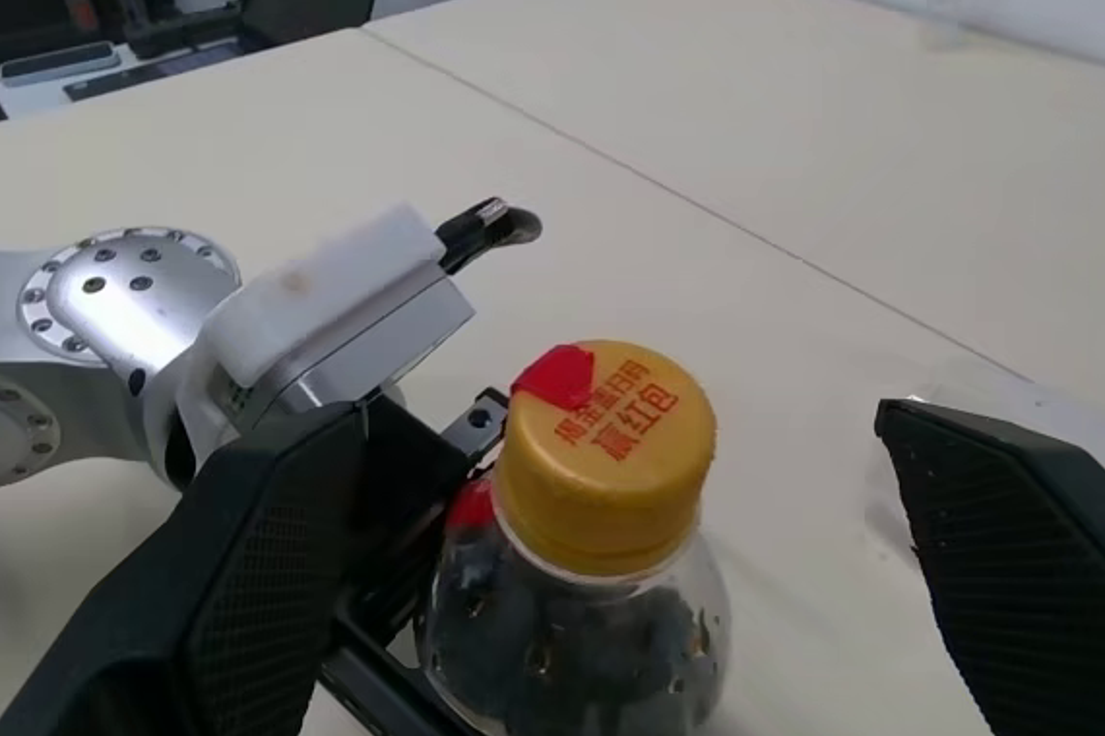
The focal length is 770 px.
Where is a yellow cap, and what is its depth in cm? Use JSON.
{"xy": [599, 479], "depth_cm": 9.6}
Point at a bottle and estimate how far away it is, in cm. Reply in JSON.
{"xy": [574, 628], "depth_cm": 12.1}
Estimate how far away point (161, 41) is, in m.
0.985
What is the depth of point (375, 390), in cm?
13.9
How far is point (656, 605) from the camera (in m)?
0.124
